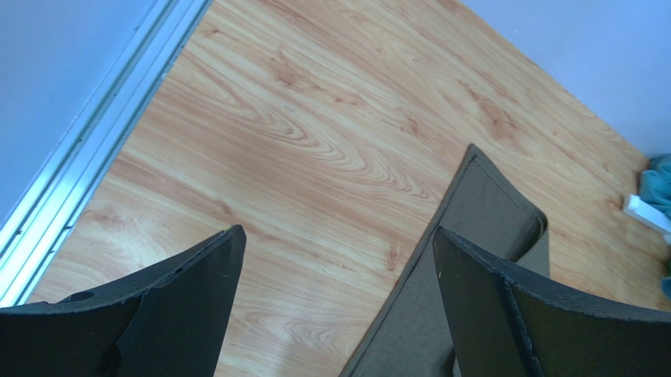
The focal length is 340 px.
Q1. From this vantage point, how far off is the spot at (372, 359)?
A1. about 40.5 cm

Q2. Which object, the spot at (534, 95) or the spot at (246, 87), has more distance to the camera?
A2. the spot at (534, 95)

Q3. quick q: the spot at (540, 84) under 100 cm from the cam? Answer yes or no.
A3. yes

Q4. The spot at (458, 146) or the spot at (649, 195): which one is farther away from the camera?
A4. the spot at (649, 195)

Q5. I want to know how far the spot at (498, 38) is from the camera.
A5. about 56.2 cm

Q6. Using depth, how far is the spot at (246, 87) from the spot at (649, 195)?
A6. about 76.9 cm

